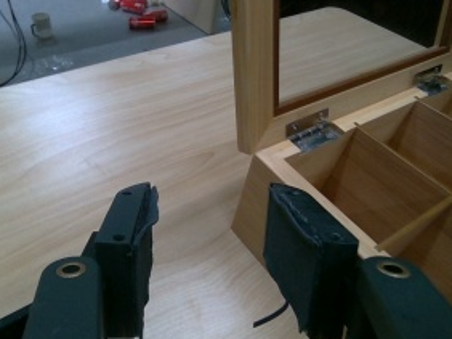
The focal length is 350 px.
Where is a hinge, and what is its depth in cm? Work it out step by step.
Location: (313, 130)
Edge pixels: (306, 115), (319, 145)
Span in the image = sqrt((319 - 306)^2 + (145 - 115)^2) = 33 px
Actual span ≈ 2.0 cm
Depth = focal length * actual span / span in the image = 350 * 2.0 / 33 = 21.2 cm
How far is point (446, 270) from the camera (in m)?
0.208
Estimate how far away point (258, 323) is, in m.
0.212
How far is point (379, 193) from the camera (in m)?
0.230
